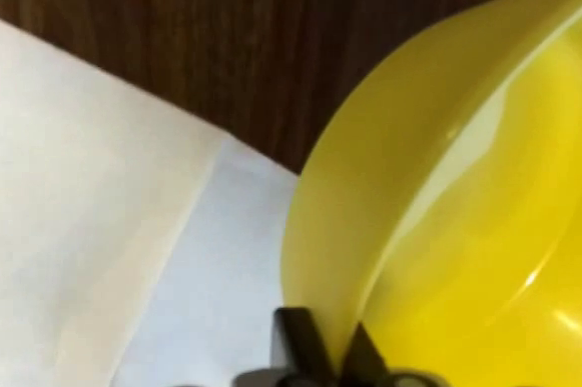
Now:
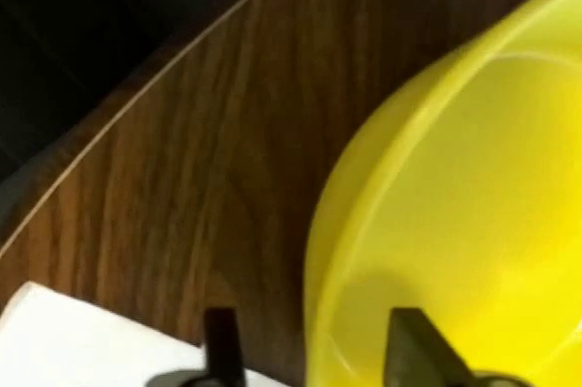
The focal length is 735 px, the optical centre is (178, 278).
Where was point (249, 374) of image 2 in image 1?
[104, 78]
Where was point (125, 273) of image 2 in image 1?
out of view
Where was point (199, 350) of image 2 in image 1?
[48, 47]
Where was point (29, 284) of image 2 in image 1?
out of view
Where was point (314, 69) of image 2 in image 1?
out of view
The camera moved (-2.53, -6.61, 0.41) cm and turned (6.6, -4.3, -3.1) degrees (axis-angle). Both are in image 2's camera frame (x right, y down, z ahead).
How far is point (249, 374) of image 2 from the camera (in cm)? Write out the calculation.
In image 1: (104, 78)
Lens distortion: small
Corrected for the turn = (104, 78) rotated by (-6.6, 4.3, 3.1) degrees = (169, 165)
Disparity in y = 165 - 374 = -209 px
Pixels from centre = 165 - 278 = -113 px
Depth = (focal length * move down - pixels from centre * move ahead) / disparity = (735 * (-6.61) - (-113) * 0.41) / (-209) = (-4858.35 - (-46.33)) / (-209) = -4812.02 / (-209) = 23.0 cm
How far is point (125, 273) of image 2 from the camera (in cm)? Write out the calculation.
In image 1: out of view, so can't triangulate
Depth: about 20.7 cm
